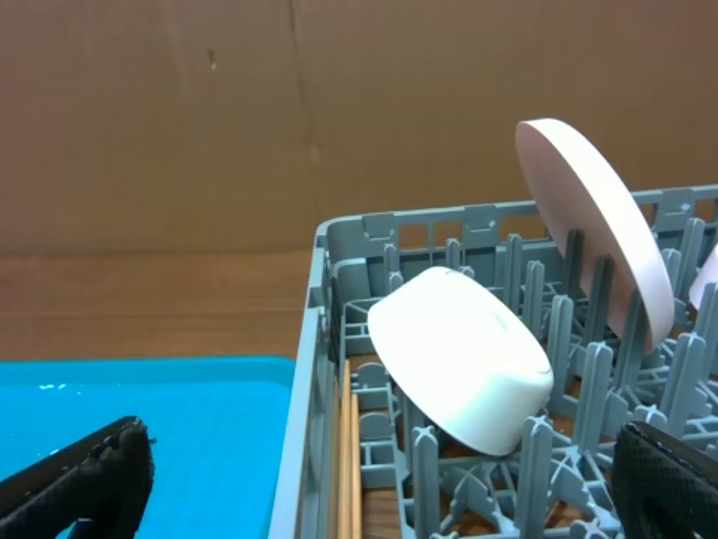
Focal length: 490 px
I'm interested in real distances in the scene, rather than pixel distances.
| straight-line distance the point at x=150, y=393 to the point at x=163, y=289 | 20 cm. |
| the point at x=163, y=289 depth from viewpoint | 59 cm. |
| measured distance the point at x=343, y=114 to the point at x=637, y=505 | 54 cm. |
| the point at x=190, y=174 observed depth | 63 cm. |
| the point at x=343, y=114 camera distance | 57 cm. |
